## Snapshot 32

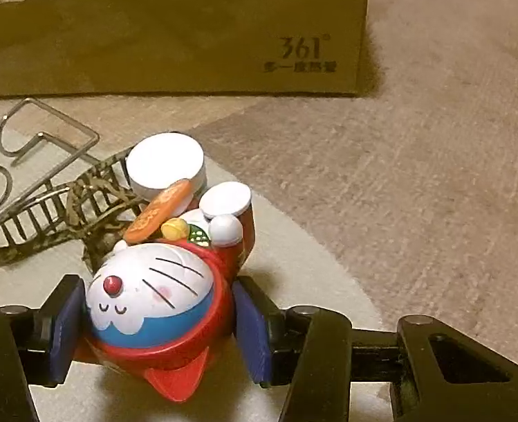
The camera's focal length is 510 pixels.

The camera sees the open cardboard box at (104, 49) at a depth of 0.246 meters.
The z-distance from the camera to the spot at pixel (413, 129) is 0.255 meters.
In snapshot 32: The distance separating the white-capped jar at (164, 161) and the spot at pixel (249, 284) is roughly 0.086 meters.
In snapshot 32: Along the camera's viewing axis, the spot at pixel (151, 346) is 0.114 meters out.
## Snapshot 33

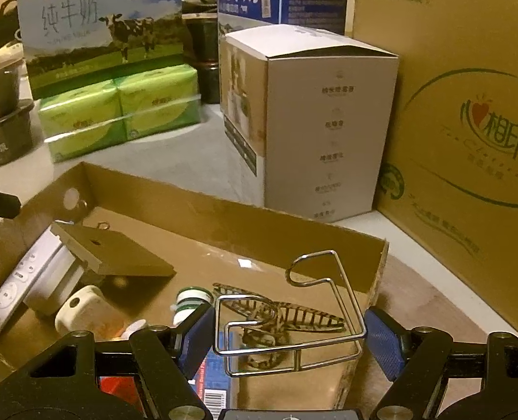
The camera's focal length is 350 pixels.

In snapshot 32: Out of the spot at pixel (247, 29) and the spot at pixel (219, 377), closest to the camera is the spot at pixel (219, 377).
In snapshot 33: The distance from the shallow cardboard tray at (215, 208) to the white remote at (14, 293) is 0.214 meters.
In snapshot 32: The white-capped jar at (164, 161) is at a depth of 0.198 meters.
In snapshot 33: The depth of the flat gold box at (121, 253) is 0.282 meters.
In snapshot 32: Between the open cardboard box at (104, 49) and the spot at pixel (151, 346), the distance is 0.182 meters.
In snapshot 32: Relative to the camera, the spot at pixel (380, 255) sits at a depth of 0.209 meters.
